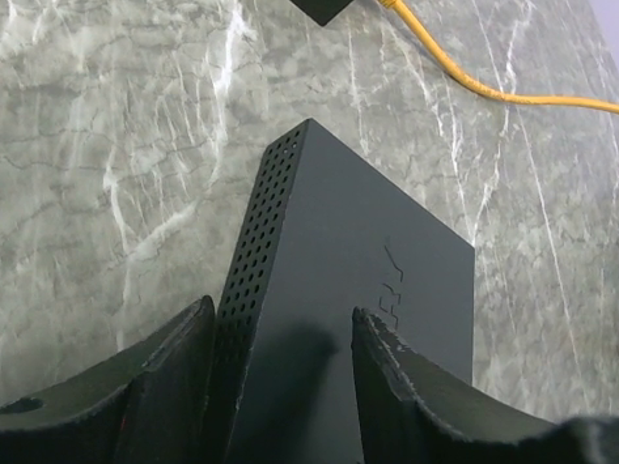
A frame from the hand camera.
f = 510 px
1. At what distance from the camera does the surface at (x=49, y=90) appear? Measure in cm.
14.5 centimeters
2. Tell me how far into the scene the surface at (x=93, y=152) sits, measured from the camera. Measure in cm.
14.8 centimeters
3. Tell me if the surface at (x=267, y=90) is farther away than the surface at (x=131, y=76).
yep
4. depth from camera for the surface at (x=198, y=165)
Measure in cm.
17.1 centimeters
